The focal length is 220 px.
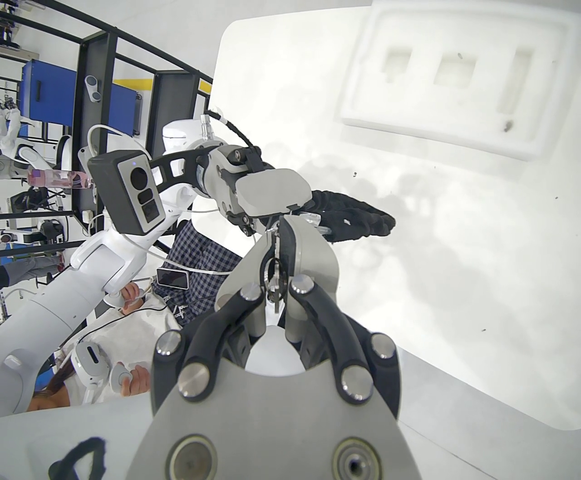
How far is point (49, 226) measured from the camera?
3.629 metres

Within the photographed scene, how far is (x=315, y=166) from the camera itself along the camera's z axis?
0.471 metres

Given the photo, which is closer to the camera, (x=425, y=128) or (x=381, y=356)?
(x=381, y=356)

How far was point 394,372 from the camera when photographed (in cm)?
6.3

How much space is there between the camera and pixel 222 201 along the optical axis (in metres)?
0.227

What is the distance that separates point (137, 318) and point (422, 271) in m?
0.901

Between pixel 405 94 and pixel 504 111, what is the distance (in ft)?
0.469

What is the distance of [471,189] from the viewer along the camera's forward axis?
0.334 meters

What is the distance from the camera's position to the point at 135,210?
0.174 meters

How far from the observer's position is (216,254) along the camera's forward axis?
29.23 inches

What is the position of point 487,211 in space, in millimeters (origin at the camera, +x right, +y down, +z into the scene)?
(324, -29, 325)

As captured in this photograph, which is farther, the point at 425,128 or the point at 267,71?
the point at 267,71

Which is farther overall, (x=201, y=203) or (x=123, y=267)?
(x=201, y=203)

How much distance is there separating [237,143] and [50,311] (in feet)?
1.654

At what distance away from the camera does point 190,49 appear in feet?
4.673

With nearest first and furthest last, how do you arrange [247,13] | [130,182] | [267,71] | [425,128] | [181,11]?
[130,182] → [425,128] → [267,71] → [247,13] → [181,11]

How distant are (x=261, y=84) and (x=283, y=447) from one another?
0.619 metres

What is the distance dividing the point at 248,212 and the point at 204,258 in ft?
2.241

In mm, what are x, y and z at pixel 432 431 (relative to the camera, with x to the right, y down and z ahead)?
(683, 929, 896)

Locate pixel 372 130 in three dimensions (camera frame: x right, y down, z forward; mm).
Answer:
(167, -189, 404)

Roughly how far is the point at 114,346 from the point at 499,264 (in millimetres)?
1040

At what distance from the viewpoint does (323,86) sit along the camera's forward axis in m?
0.436

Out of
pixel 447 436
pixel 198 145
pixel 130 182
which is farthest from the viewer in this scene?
pixel 447 436
